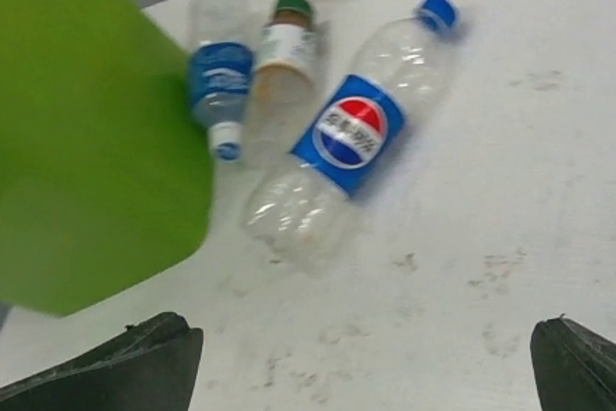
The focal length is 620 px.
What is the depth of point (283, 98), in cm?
51.4
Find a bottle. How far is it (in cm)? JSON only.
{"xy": [390, 91], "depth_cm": 45.1}
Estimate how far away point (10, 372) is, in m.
0.646
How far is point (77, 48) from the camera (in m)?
0.478
